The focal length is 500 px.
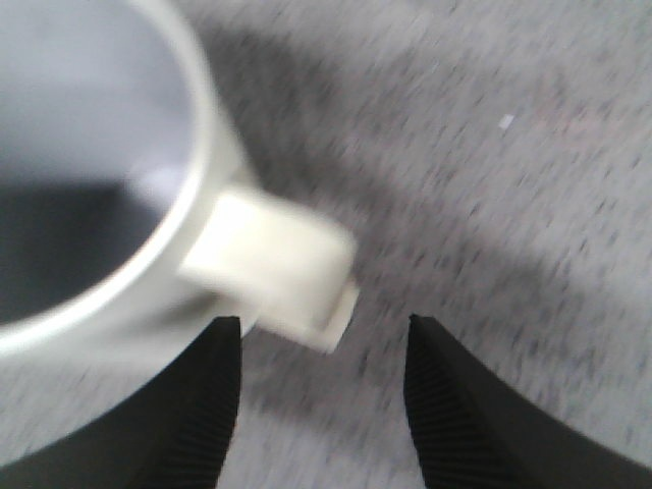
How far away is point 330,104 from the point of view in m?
0.20

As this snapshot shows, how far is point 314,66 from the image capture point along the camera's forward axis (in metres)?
0.21

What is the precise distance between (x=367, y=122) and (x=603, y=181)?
0.294 feet

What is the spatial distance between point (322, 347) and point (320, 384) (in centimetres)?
1.2

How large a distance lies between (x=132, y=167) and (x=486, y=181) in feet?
0.43

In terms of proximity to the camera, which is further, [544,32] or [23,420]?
[544,32]

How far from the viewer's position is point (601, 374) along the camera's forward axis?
0.537 ft

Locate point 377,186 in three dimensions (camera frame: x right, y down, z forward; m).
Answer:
(0.021, -0.017, 0.191)

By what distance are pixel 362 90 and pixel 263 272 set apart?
129 mm

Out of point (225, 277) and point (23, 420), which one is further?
point (23, 420)

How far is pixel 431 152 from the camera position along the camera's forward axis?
193mm

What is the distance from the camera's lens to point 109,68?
13.1 centimetres

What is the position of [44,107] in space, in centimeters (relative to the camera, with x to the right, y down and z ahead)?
(-7.6, -3.4, 13.8)

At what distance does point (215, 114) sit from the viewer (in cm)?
9.8

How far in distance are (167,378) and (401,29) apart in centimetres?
17.7

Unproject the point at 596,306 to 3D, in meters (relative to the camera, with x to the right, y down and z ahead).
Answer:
(0.092, 0.025, 0.170)

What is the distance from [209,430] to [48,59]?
10.1cm

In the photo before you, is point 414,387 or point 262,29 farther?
point 262,29

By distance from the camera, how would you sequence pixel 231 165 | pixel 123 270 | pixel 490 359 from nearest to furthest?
pixel 123 270
pixel 231 165
pixel 490 359

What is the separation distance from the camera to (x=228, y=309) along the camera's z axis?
0.14 metres

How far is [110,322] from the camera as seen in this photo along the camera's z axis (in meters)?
0.09

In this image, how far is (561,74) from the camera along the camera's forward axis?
200 millimetres

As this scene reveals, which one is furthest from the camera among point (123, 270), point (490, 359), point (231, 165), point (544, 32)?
point (544, 32)
